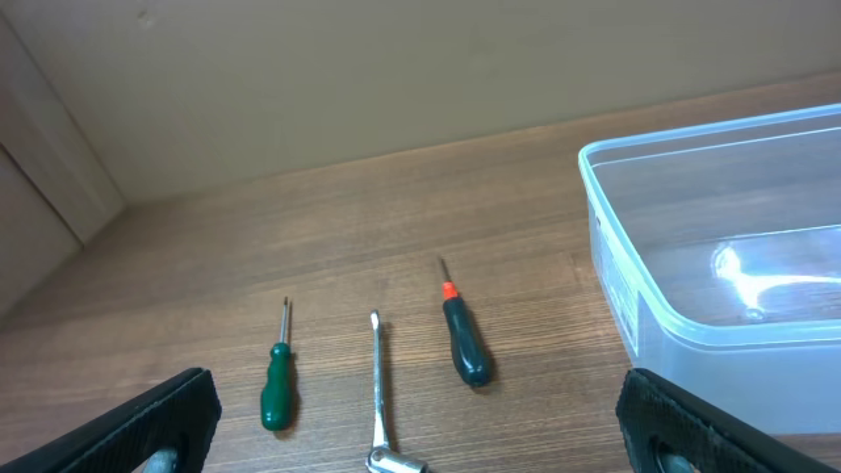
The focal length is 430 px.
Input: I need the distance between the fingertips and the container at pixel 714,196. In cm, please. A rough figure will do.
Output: That's about 32 cm.
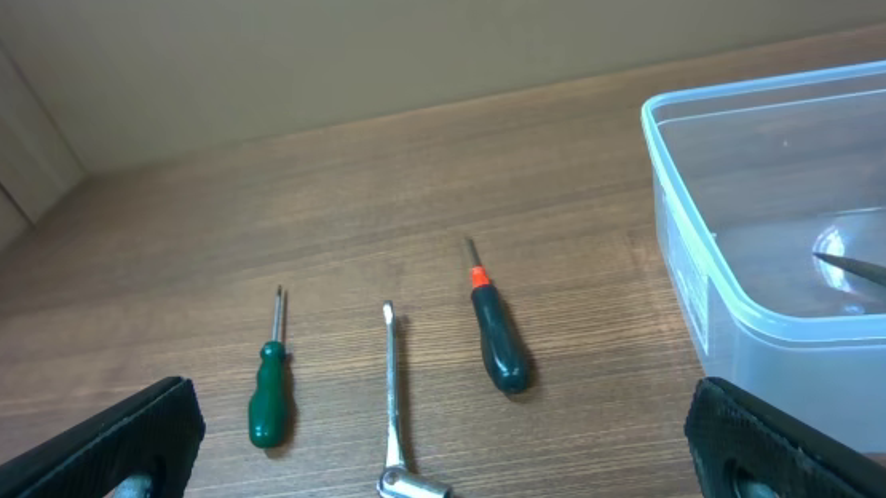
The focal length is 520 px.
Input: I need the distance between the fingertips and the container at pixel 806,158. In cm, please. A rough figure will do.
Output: That's about 32 cm.
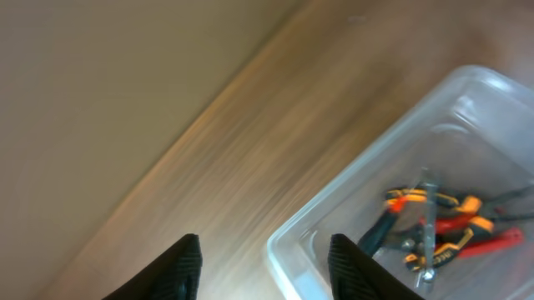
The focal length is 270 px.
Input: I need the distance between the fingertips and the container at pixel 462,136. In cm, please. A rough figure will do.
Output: That's about 38 cm.
